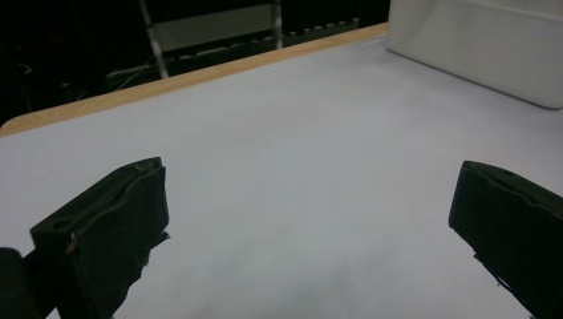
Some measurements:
Q: Compared with the spot at pixel x=441, y=218, is the white tray located at x=485, y=45 farther from the camera? True or false?
A: True
Q: Is the spot at pixel x=384, y=226 more distant from the camera than 10 cm? True or false?
A: True
Q: Camera-wise, the spot at pixel x=316, y=35 or the spot at pixel x=25, y=239, which is closer?
A: The spot at pixel x=25, y=239
